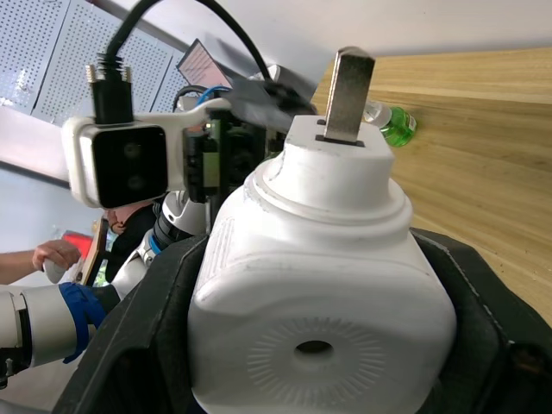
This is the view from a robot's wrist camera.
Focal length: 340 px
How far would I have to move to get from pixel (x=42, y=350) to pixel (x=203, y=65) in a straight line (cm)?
91.5 centimetres
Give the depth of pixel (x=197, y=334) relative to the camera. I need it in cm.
6.6 centimetres
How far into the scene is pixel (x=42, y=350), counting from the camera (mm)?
260 millimetres
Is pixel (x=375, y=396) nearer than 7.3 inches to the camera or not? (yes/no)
yes
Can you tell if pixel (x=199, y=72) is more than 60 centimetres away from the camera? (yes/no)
yes
